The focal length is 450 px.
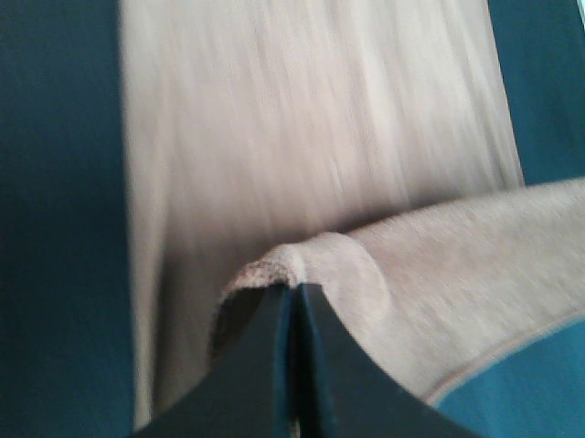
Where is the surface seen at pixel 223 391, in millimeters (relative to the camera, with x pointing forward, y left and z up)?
(71, 10, -30)

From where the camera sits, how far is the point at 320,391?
0.235 ft

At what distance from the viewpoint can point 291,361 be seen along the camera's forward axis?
4.06 inches

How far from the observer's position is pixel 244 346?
86mm

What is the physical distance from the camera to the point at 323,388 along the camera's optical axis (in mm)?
72

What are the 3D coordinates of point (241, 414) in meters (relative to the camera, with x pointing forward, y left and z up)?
(0.064, 0.007, -0.030)

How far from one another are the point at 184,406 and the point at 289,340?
1.43 inches

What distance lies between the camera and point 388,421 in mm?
62

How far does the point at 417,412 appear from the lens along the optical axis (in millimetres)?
65

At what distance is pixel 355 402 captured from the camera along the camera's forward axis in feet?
0.22

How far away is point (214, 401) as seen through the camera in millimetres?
67

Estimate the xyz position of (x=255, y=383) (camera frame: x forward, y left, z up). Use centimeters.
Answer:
(7.3, 0.6, -3.0)

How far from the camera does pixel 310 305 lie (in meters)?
0.10
